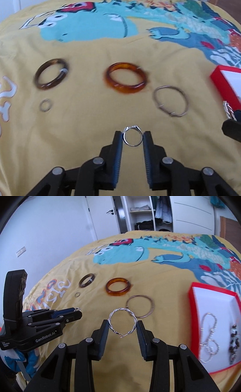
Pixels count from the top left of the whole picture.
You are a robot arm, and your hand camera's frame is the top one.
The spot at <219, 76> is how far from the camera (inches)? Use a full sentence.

The depth of the spot at <219, 76> is 9.3 inches.

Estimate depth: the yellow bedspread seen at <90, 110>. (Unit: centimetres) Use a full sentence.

The yellow bedspread seen at <90, 110> has a depth from the camera of 19.6 centimetres.

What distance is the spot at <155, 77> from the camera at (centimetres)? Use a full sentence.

The camera sees the spot at <155, 77> at a depth of 25.4 centimetres.

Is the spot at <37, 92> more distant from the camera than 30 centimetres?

No.

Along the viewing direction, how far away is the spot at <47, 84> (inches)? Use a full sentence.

From the lens, the spot at <47, 84> is about 8.5 inches away.

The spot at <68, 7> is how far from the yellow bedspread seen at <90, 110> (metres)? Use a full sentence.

The distance of the yellow bedspread seen at <90, 110> from the spot at <68, 7> is about 0.609 metres.

